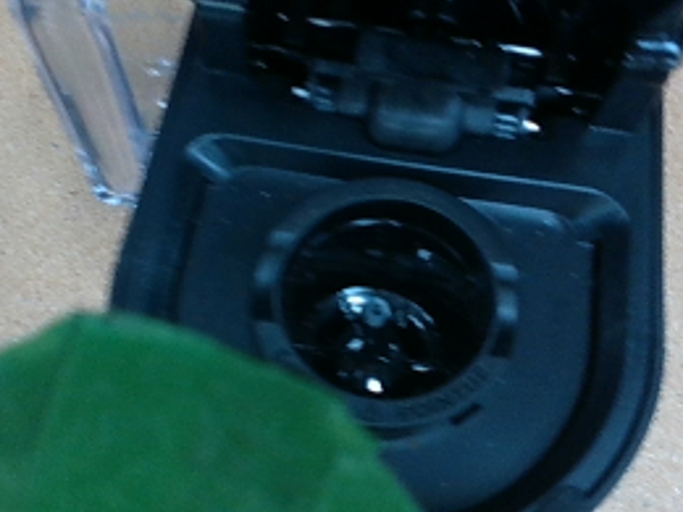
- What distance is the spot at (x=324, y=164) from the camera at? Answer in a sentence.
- In camera coordinates, the spot at (x=324, y=164) has a depth of 194 millimeters.
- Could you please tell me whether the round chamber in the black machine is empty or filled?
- The round chamber is empty.
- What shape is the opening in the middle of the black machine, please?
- Round, like a circle
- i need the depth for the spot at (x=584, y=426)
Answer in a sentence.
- From the lens, the spot at (x=584, y=426) is about 169 millimeters away.
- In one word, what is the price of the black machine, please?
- Unknown
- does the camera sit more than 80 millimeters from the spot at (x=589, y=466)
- Yes.
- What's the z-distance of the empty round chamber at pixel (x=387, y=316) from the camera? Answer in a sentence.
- The distance from the camera to the empty round chamber at pixel (x=387, y=316) is 218 millimeters.
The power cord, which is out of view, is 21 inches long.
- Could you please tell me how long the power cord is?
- The power cord is 21 inches long.
